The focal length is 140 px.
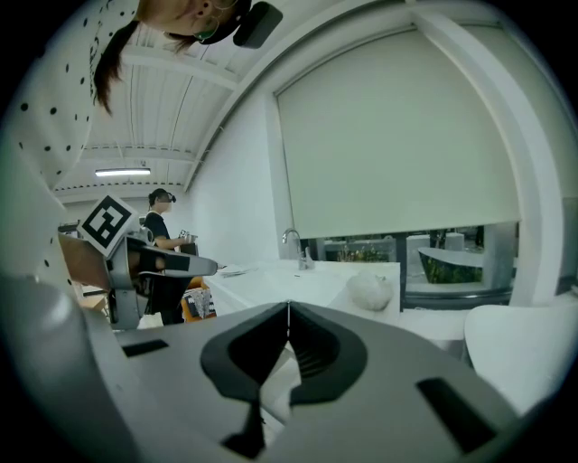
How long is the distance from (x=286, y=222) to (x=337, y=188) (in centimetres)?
47.9

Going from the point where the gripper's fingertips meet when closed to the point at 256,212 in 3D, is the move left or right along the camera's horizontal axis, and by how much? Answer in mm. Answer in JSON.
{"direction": "left", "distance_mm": 276}

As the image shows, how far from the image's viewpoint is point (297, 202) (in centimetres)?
108.2

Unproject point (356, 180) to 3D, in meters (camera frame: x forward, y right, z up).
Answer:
(0.756, 0.417, 0.329)

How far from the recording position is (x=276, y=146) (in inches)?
42.75

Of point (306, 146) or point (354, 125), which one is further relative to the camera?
point (306, 146)

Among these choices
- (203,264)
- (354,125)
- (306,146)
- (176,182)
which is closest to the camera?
(203,264)

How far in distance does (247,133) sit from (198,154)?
1.623m

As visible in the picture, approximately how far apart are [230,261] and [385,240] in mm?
1767

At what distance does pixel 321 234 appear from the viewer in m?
0.968

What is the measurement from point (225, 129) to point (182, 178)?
2.695 meters

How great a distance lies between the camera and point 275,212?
1.027 metres

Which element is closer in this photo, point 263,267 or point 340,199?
point 340,199

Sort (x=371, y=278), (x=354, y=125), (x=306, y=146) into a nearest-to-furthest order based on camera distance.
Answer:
(x=371, y=278) → (x=354, y=125) → (x=306, y=146)

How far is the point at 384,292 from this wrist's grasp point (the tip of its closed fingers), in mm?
376

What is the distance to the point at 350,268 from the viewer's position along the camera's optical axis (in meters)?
0.640

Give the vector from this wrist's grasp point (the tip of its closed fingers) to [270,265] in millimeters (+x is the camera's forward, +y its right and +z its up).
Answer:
(896, -133, -190)

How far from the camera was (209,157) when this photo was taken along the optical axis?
80.44 inches

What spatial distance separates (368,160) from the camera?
2.258 feet

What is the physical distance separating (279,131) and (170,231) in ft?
13.499

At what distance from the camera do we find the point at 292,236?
1142 mm

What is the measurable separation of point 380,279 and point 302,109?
4.489ft

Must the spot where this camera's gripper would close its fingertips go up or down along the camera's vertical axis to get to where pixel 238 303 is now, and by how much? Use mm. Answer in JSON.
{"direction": "down", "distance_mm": 202}

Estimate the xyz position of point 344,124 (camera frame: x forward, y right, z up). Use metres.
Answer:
(0.739, 0.380, 0.746)

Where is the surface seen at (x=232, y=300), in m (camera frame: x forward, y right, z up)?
(0.484, -0.225, -0.268)

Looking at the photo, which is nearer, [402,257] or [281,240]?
[402,257]

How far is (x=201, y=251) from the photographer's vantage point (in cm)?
274.3
